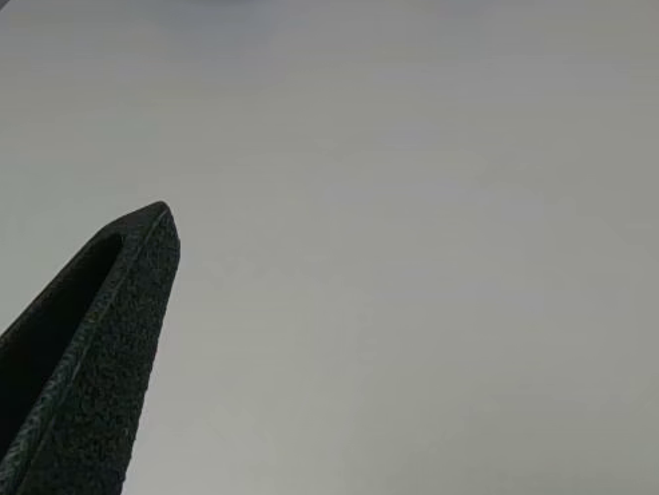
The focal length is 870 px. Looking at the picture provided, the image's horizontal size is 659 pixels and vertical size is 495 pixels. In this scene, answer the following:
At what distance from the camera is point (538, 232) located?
323 mm

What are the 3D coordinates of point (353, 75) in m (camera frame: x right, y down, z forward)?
(0.013, -0.085, 0.432)

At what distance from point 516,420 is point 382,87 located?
21.0cm

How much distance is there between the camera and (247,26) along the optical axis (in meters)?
0.490

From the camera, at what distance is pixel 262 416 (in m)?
0.274

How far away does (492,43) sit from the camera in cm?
44.1

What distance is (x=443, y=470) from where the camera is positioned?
0.814 feet

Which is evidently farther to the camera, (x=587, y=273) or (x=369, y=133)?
(x=369, y=133)

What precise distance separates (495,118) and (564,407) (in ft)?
0.548

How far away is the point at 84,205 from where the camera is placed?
373mm

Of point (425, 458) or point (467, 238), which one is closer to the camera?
point (425, 458)

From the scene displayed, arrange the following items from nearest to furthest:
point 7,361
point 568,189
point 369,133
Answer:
point 7,361
point 568,189
point 369,133

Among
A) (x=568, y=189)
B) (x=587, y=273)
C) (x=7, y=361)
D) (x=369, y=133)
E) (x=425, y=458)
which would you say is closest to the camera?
(x=7, y=361)

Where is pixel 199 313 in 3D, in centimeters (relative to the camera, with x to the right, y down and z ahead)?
(-4.4, 2.3, 31.5)

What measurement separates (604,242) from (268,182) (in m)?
0.143

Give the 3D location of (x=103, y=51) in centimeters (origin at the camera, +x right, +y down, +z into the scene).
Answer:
(-11.9, -10.5, 48.4)

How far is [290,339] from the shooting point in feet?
0.976

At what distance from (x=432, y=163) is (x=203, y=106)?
123 mm

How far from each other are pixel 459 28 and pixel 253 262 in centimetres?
20.2

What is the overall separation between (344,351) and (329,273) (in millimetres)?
40

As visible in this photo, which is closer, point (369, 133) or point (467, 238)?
point (467, 238)

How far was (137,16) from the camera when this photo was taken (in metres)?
0.514

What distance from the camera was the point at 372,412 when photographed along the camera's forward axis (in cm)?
26.9
